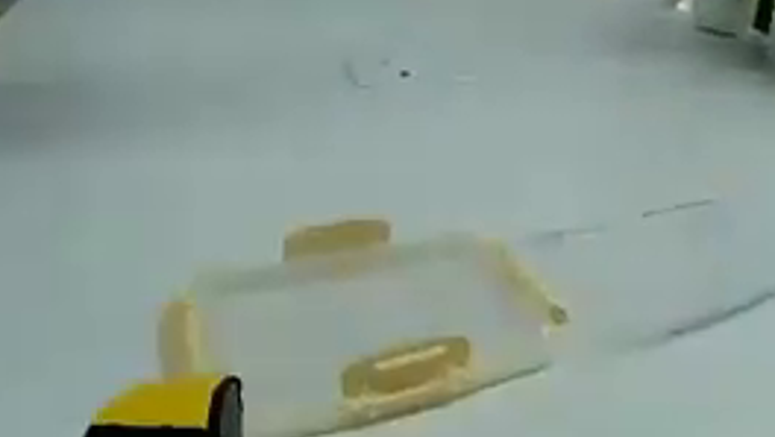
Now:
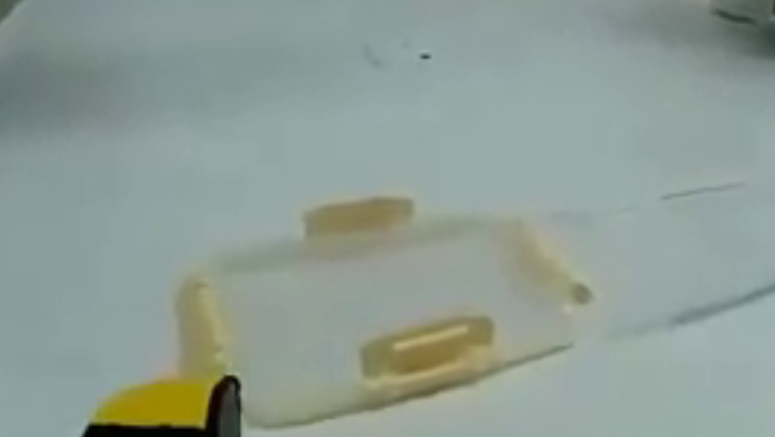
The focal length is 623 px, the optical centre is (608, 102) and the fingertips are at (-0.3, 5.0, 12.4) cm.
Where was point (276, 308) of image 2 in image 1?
[257, 329]
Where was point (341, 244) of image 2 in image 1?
[322, 265]
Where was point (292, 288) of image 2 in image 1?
[273, 309]
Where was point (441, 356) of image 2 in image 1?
[420, 376]
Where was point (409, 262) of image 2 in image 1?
[388, 283]
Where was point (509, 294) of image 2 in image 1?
[486, 315]
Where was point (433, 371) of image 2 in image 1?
[411, 391]
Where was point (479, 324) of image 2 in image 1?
[457, 344]
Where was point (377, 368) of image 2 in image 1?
[357, 388]
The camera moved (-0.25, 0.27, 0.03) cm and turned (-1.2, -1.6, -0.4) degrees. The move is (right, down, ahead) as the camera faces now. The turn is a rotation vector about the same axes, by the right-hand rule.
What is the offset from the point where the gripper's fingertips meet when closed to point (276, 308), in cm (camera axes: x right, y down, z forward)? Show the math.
In image 1: (257, 329)
Lens distortion: too large to triangulate
Estimated depth ≈ 25.9 cm
Right of the camera ≈ -16.1 cm
Down from the camera ≈ 10.0 cm
From the fingertips = (right, down, depth) - fingertips = (-16.1, 10.0, 25.9) - (-0.3, 5.0, 12.4) = (-15.8, 5.0, 13.5) cm
Is that point where the fingertips would close? no
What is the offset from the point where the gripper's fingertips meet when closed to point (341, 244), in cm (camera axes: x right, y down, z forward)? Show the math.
In image 1: (322, 265)
Lens distortion: too large to triangulate
Estimated depth ≈ 30.4 cm
Right of the camera ≈ -14.2 cm
Down from the camera ≈ 7.6 cm
From the fingertips = (right, down, depth) - fingertips = (-14.2, 7.6, 30.4) - (-0.3, 5.0, 12.4) = (-13.9, 2.6, 18.0) cm
Is that point where the fingertips would close? no
